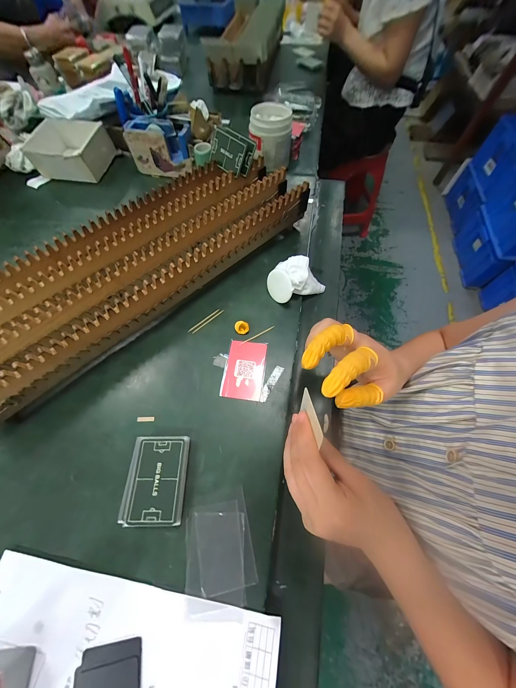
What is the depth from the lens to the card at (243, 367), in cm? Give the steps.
Edge pixels: (247, 341), (239, 399)
Real size across the view ≈ 8.4 cm
Apparent size = √((247 - 239)² + (399 - 341)²) = 59 px
Focal length ≈ 230 px
Depth = focal length · real size / apparent size = 230 · 8.4 / 59 = 32.7 cm
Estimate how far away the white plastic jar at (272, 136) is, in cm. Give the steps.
Edge pixels: (271, 101), (267, 172)
Real size across the view ≈ 16.0 cm
Apparent size = √((271 - 267)² + (172 - 101)²) = 71 px
Depth = focal length · real size / apparent size = 230 · 16.0 / 71 = 51.8 cm
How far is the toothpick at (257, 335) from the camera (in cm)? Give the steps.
Edge pixels: (243, 342), (274, 326)
Real size across the view ≈ 5.3 cm
Apparent size = √((274 - 243)² + (342 - 326)²) = 35 px
Depth = focal length · real size / apparent size = 230 · 5.3 / 35 = 34.8 cm
